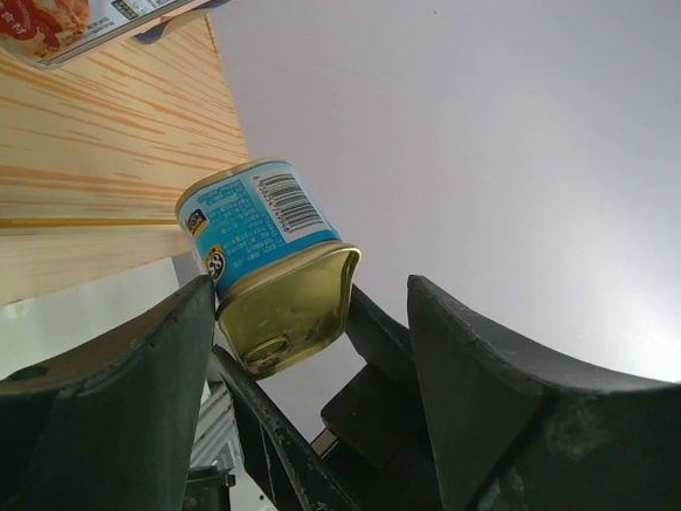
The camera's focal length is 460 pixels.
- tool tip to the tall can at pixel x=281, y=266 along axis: 0.5 centimeters
